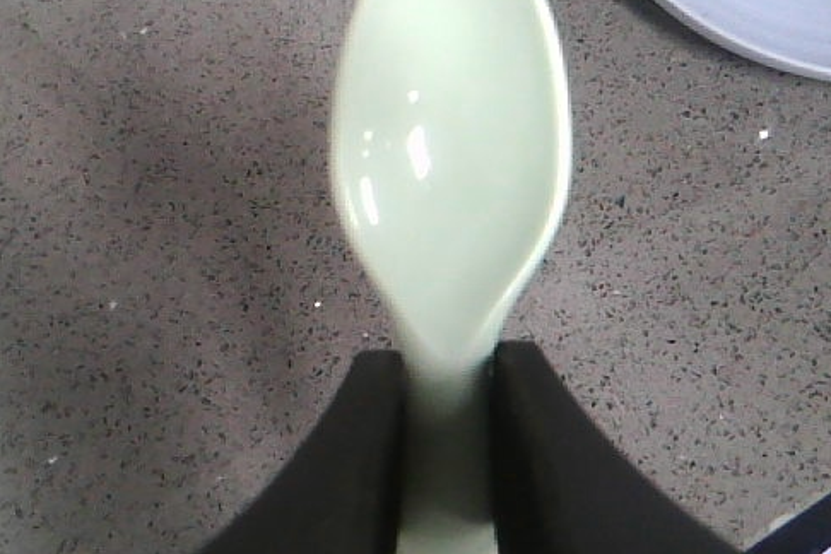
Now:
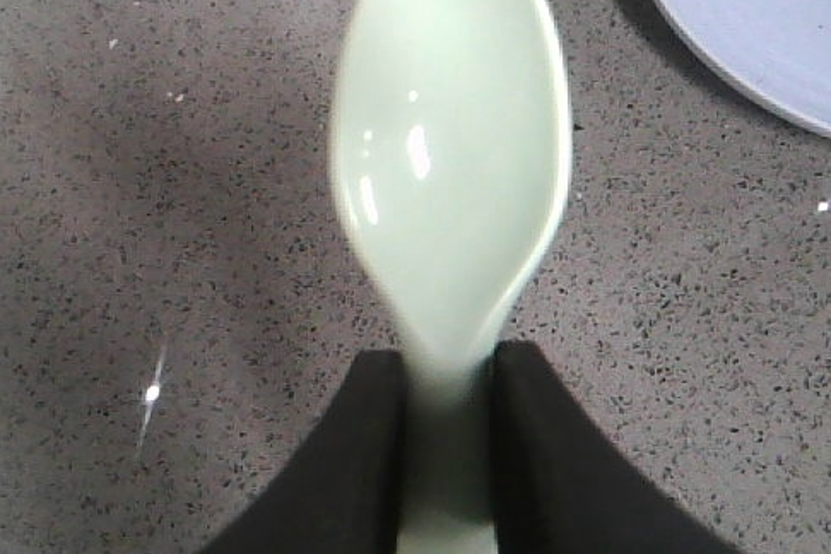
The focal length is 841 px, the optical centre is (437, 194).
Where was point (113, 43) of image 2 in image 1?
out of view
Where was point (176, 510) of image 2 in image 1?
[133, 413]
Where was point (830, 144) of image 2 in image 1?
[771, 76]
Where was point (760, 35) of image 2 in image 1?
out of view
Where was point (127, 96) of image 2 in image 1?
[93, 29]
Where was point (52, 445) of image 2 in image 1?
[14, 353]
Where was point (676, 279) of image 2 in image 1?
[619, 201]
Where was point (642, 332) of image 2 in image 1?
[584, 250]
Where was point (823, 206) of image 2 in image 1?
[762, 133]
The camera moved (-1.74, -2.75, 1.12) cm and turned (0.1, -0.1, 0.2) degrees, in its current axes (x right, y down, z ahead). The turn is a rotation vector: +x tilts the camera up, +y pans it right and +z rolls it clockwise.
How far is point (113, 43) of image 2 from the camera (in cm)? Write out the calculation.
In image 1: out of view, so can't triangulate
Estimated depth ≈ 34.3 cm
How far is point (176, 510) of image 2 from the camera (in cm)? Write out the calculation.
In image 1: (133, 413)
Lens distortion: small
Corrected for the turn = (133, 413) rotated by (-0.1, 0.1, -0.2) degrees = (135, 415)
Shift in y = 415 - 510 = -95 px
Pixels from centre = 415 - 194 = 221 px
Depth = (focal length * move down - pixels from centre * move ahead) / shift = (841 * (-2.75) - 221 * 1.12) / (-95) = (-2312.75 - 247.52) / (-95) = -2560.27 / (-95) = 27.0 cm
